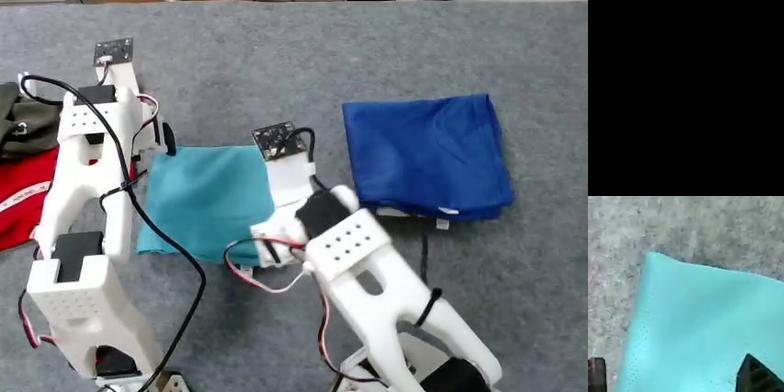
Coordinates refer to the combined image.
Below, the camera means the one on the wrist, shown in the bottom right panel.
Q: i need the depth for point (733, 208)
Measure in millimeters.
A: 156
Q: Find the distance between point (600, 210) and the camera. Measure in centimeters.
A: 15.0
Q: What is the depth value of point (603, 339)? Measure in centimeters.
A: 15.9
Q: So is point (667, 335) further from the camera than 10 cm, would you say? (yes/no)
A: yes
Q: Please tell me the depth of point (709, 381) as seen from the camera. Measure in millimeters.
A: 168
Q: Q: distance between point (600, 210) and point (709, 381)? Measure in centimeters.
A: 7.3
